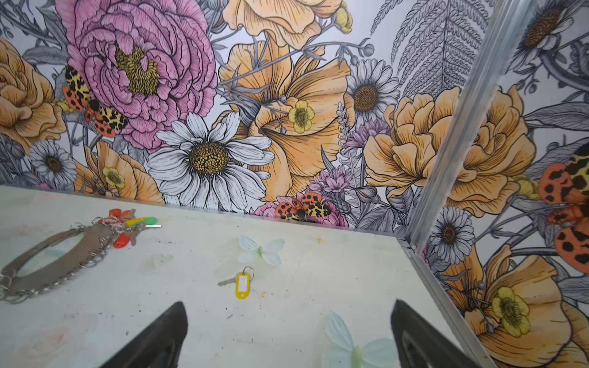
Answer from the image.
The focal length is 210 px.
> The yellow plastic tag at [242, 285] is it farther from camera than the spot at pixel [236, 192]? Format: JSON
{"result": false}
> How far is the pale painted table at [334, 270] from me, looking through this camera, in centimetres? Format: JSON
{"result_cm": 42}
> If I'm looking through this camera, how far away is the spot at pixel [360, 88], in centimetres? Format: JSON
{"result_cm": 44}
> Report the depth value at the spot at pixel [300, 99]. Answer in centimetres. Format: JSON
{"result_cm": 46}
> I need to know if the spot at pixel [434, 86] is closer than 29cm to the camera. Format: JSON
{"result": false}
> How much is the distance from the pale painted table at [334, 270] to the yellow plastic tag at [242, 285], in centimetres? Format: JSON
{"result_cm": 18}
